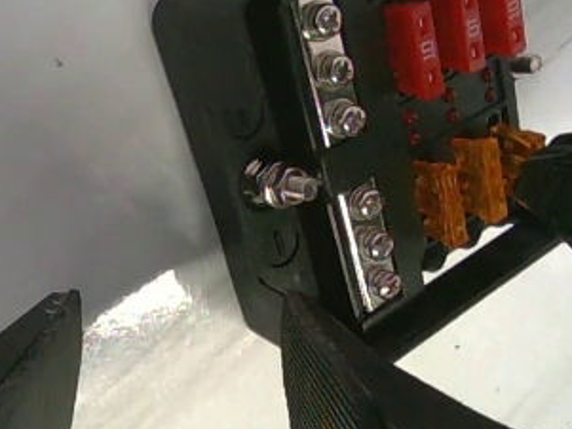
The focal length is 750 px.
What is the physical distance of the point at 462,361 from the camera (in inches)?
9.11

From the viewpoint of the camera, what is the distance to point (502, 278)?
0.176 m

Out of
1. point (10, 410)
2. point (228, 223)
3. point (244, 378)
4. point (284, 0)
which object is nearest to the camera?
point (10, 410)

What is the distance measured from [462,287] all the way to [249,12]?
0.080 m

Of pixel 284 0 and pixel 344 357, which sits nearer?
pixel 344 357

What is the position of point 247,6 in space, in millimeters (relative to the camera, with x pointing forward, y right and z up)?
(141, -7, 39)

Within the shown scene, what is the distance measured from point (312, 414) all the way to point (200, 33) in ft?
0.232

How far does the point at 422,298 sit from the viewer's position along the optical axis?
173mm

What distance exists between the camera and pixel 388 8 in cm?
15.0

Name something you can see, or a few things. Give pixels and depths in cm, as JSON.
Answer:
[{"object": "fuse box", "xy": [228, 86], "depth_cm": 13.9}]

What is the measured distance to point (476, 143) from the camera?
168mm

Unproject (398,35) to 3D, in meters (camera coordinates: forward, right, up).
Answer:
(0.151, 0.022, 0.035)

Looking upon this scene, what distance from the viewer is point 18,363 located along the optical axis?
0.098m

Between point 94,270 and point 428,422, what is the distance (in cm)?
8.7

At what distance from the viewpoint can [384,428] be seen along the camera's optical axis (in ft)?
0.271

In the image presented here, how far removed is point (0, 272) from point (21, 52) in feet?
0.139

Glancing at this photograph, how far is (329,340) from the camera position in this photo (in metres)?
0.114

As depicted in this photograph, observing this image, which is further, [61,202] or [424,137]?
[424,137]
